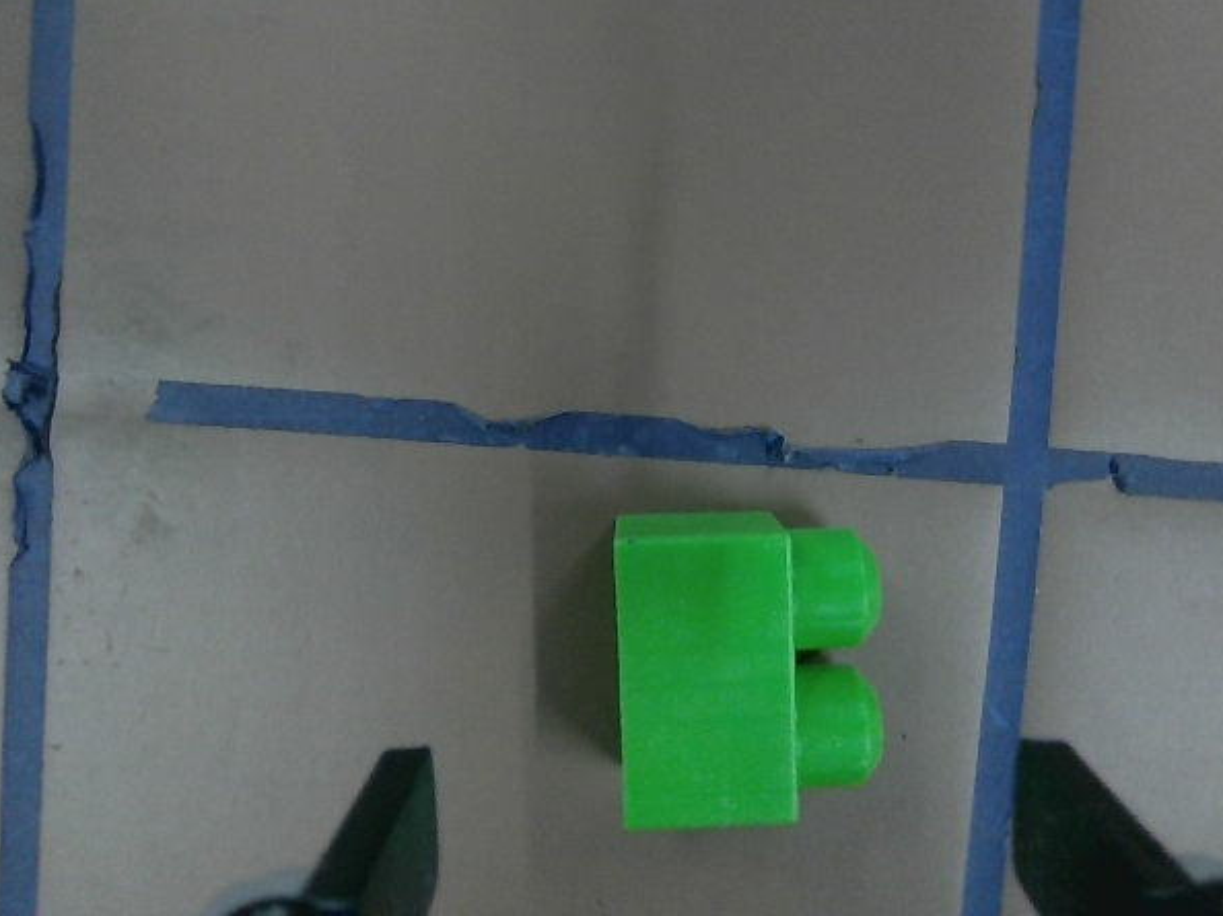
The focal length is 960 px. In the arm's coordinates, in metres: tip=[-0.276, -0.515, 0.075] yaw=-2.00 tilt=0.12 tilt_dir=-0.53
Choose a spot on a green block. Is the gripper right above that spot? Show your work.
Green block: at (727, 694)
Where the gripper would land: (703, 696)
Gap right in the image ≈ 0.004 m
Gap up in the image ≈ 0.000 m
Image right, in the arm's axes = (cos(yaw), sin(yaw)) = (cos(-2.00), sin(-2.00)) = (-0.416, -0.909)
Image up, in the arm's axes = (-sin(yaw), cos(yaw)) = (0.909, -0.416)
Move = gap right * image right + gap up * image up = 0.004 * (-0.416, -0.909) + 0.000 * (0.909, -0.416) = (-0.002, -0.004) m
Target = tip + move = (-0.276, -0.515) + (-0.002, -0.004) = (-0.278, -0.519) m
Distance to move = sqrt((-0.002)^2 + (-0.004)^2) = 0.004 m
Lined up (within 0.02 m)? 0.004 < 0.02, so yes
